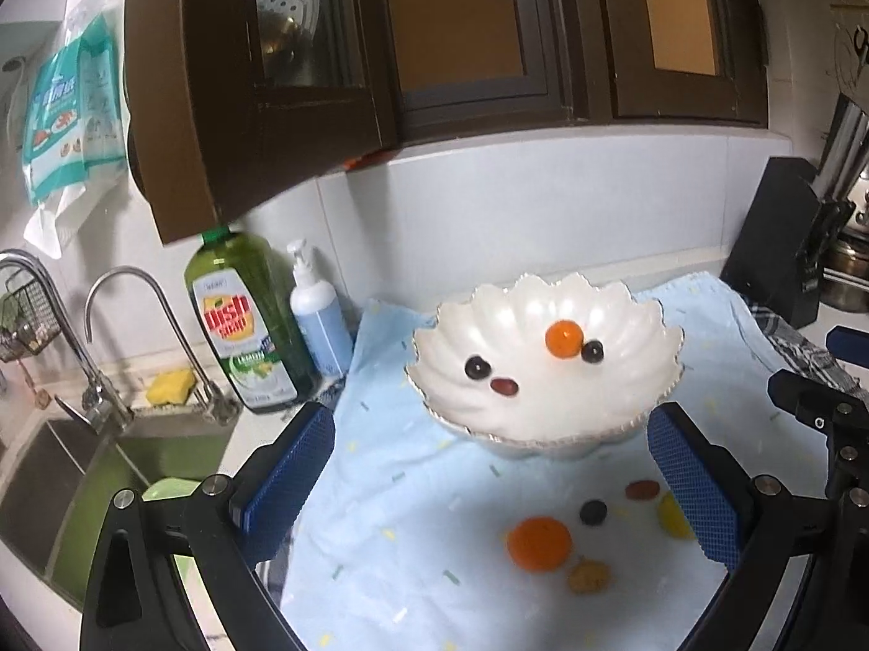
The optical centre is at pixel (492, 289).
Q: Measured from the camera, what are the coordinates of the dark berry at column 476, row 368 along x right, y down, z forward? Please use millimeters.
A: (-16, 81, 424)
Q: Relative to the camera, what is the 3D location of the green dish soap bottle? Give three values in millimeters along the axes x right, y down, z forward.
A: (-271, 15, 352)
